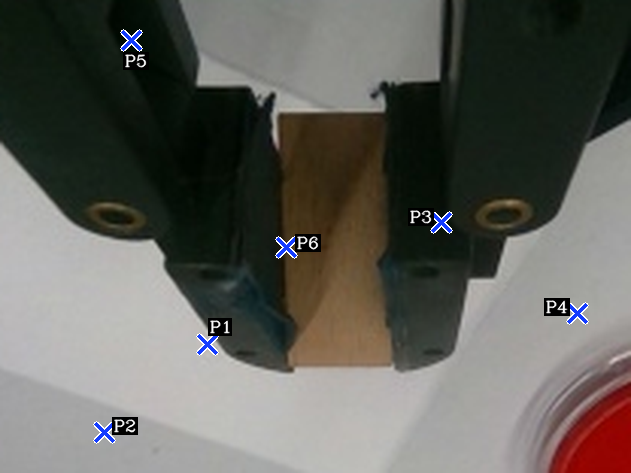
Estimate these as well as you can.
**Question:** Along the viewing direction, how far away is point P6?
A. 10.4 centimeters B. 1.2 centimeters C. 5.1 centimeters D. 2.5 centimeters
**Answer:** A. 10.4 centimeters

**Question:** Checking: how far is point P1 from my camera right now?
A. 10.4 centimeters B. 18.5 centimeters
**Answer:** B. 18.5 centimeters

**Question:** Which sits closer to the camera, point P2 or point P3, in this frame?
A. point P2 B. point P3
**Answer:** B. point P3

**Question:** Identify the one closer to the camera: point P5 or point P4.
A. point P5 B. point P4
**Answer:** A. point P5

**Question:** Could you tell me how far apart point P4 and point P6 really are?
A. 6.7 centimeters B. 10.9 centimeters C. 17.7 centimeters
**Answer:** B. 10.9 centimeters

